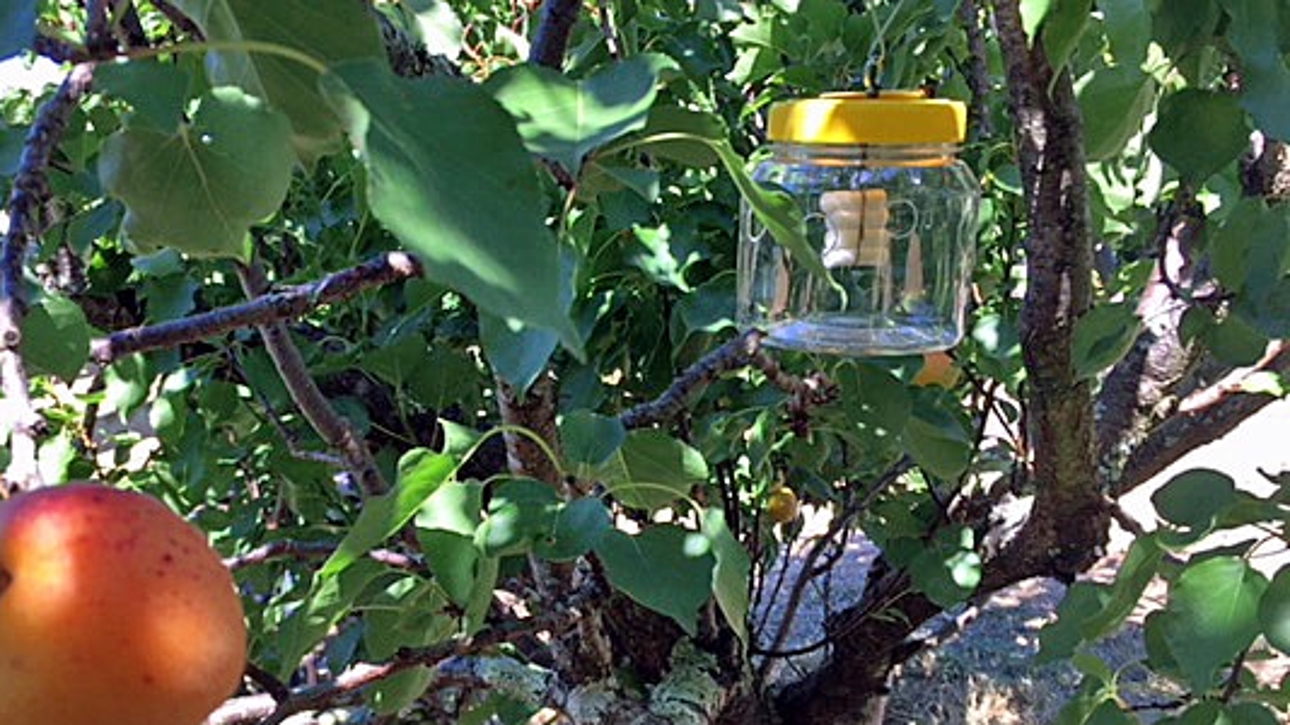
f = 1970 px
<question>Depth reading at the twig at pixel (10, 267)?</question>
<answer>40.7 centimetres</answer>
<question>How distant is the green leaf at pixel (457, 192) from the ripe orange apricot at pixel (95, 631)?</question>
<answer>10.3 centimetres</answer>
<question>I want the one farther from the camera, the yellow plastic lid or the green leaf at pixel (457, 192).</question>
<answer>The yellow plastic lid</answer>
<question>Camera-to-ripe orange apricot at pixel (95, 631) range?</question>
<answer>35.0 centimetres</answer>
